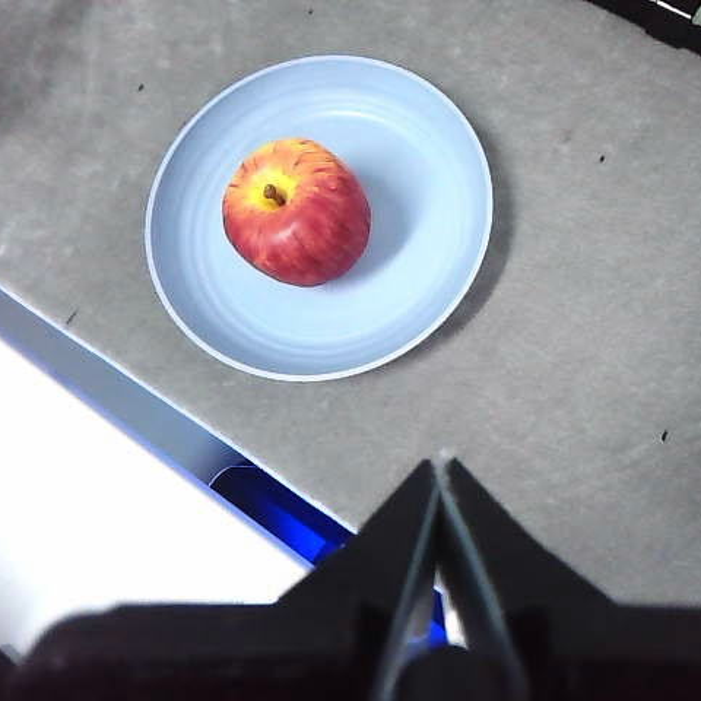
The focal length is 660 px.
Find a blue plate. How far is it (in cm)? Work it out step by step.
Pixel: (412, 152)
Opposite edges: (196, 341), (443, 94)
Apparent size = sqrt((443 - 196)**2 + (341 - 94)**2) = 349 px
Real size ~ 19.5 cm
Distance = focal length * real size / apparent size = 660 * 19.5 / 349 = 36.9 cm
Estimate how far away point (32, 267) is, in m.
0.404
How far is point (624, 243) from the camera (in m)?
0.372
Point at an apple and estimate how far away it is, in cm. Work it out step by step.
Pixel: (295, 208)
Opposite edges: (244, 161), (349, 266)
Apparent size = sqrt((349 - 244)**2 + (266 - 161)**2) = 148 px
Real size ~ 7.4 cm
Distance = focal length * real size / apparent size = 660 * 7.4 / 148 = 33.0 cm
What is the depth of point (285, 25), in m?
0.432
